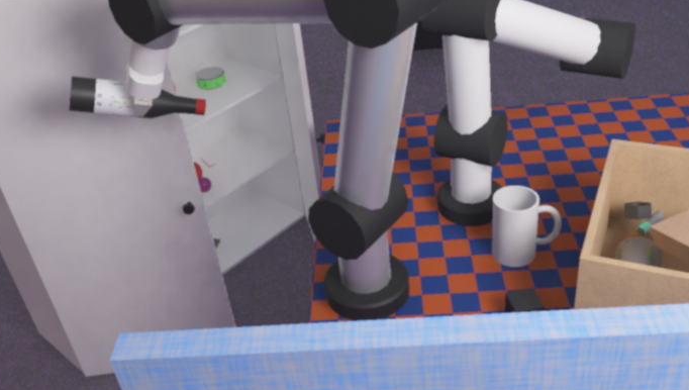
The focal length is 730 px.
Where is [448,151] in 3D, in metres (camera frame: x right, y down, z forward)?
(0.174, -0.074, 1.224)

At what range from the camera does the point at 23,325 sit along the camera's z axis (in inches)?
82.99

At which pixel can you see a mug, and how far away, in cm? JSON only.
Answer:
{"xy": [518, 225], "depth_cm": 113.5}

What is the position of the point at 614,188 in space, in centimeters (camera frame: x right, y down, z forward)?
(43.8, -1.1, 118.8)

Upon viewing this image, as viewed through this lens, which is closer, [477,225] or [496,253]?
[496,253]

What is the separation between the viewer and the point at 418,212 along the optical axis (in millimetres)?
1327

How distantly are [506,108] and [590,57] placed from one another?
0.442 metres

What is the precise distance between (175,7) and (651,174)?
0.766 metres

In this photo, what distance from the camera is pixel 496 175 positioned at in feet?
4.589

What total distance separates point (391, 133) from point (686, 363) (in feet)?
1.938

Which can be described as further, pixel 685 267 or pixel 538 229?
pixel 538 229

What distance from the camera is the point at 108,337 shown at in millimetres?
1849

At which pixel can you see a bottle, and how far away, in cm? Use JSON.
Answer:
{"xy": [123, 102], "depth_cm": 124.6}

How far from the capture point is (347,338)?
39.1cm

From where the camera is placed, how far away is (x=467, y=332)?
0.386 metres

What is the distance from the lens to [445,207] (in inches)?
50.56

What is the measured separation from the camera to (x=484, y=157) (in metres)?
1.193

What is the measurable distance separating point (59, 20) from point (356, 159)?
2.454 feet

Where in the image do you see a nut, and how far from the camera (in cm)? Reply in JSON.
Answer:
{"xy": [637, 210], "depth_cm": 111.7}
